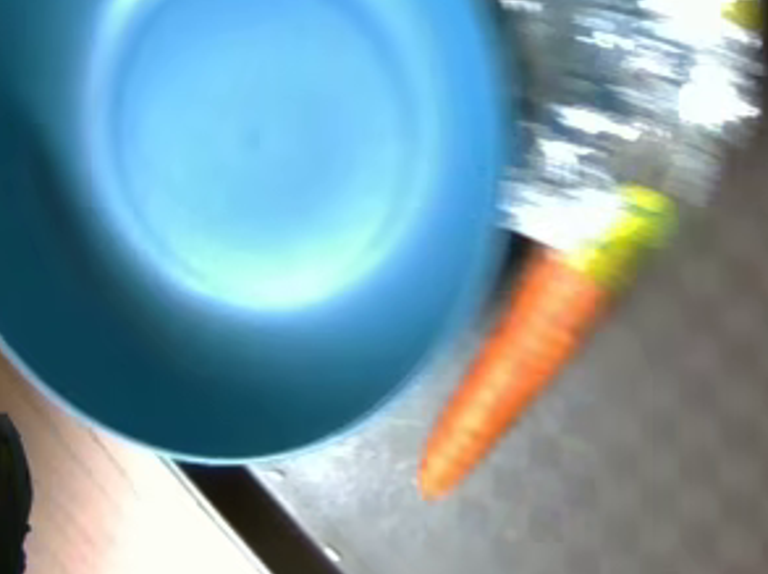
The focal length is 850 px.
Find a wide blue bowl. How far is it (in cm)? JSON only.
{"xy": [221, 119], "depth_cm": 30.3}
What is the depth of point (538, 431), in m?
0.286
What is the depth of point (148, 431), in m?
0.276
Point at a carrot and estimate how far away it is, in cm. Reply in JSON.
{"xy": [564, 289], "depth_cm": 25.2}
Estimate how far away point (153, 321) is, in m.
0.312
